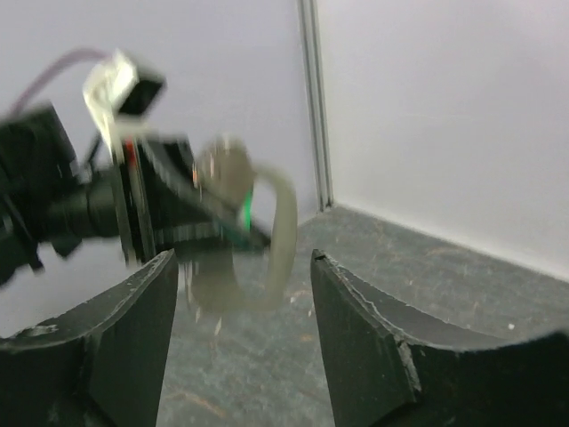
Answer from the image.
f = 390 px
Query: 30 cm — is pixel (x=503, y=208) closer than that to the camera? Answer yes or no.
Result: no
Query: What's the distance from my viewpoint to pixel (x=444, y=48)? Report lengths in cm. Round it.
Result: 68 cm
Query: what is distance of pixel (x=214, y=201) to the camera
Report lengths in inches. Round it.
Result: 11 in
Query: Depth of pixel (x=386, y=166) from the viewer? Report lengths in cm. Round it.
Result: 86 cm
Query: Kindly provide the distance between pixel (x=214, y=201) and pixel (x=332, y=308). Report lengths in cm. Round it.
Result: 18 cm
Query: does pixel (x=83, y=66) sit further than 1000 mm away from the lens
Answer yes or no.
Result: no
